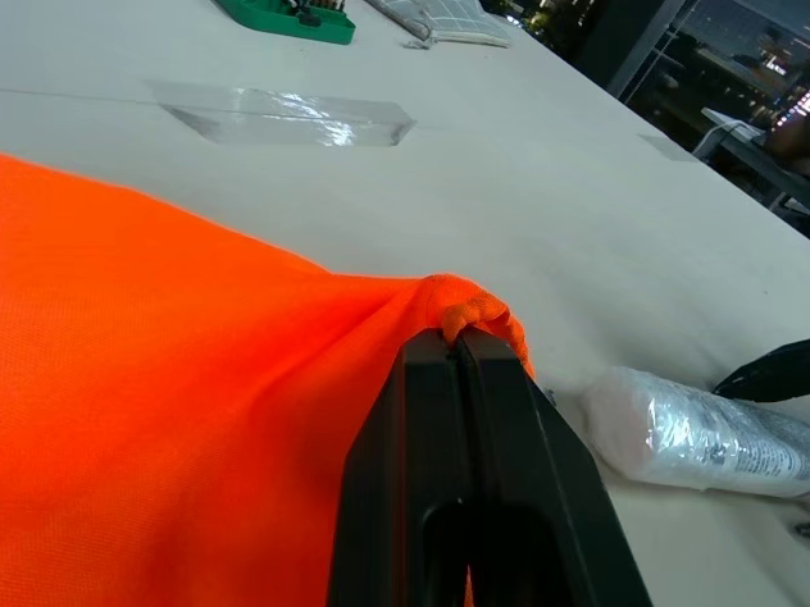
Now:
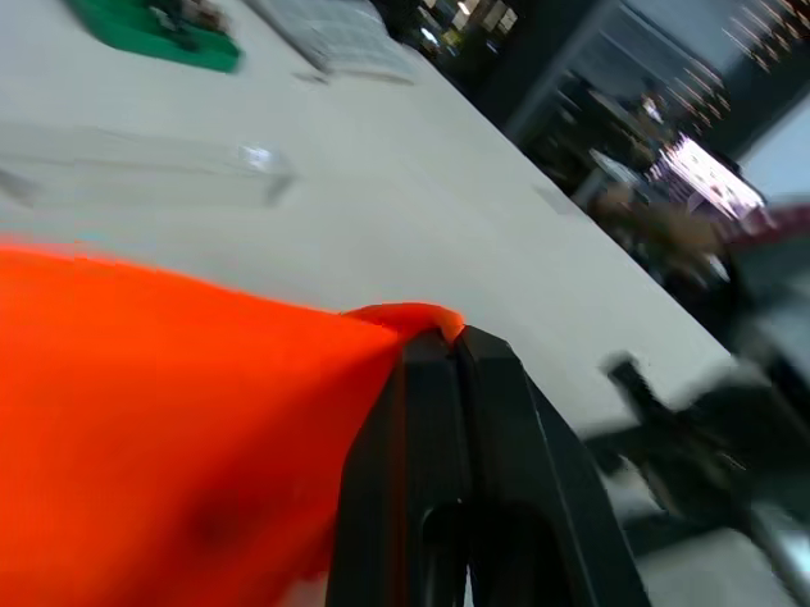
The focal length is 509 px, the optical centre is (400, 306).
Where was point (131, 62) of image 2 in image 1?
[265, 39]
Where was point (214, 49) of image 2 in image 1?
[334, 23]
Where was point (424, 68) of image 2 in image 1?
[518, 33]
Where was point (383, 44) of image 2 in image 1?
[478, 12]
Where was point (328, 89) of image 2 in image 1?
[432, 53]
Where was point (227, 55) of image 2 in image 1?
[342, 27]
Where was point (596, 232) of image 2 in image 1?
[713, 178]
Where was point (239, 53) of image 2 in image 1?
[353, 26]
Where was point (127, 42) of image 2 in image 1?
[261, 23]
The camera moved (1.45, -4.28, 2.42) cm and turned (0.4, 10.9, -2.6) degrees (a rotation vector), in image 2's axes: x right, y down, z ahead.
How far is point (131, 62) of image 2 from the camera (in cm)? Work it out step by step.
In image 1: (265, 39)
Lens distortion: small
With the camera's turn undone = (265, 39) rotated by (-0.4, -10.9, 2.6) degrees = (169, 16)
Shift in y = 16 − 62 = -46 px
Pixels from centre = 16 − 306 = -290 px
Depth = (focal length × move down − pixels from centre × move ahead) / shift = (509 × (-4.28) − (-290) × 2.42) / (-46) = (-2178.52 − (-701.8)) / (-46) = -1476.72 / (-46) = 32.1 cm
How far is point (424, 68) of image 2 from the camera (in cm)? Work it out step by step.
In image 1: (518, 33)
Lens distortion: small
With the camera's turn undone = (518, 33) rotated by (-0.4, -10.9, 2.6) degrees = (431, 48)
Shift in y = 48 − 68 = -20 px
Pixels from centre = 48 − 306 = -258 px
Depth = (focal length × move down − pixels from centre × move ahead) / shift = (509 × (-4.28) − (-258) × 2.42) / (-20) = (-2178.52 − (-624.36)) / (-20) = -1554.16 / (-20) = 77.7 cm
